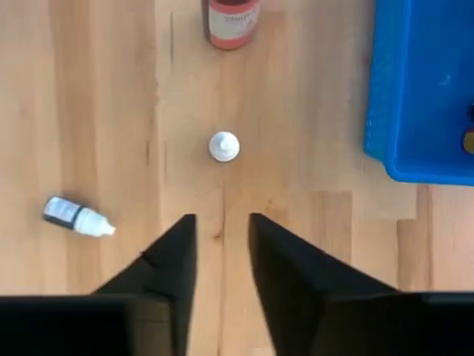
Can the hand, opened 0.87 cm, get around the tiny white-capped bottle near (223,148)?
Nope

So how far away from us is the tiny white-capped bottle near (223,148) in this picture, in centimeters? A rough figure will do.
22 cm

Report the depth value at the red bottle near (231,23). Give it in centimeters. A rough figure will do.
17 cm

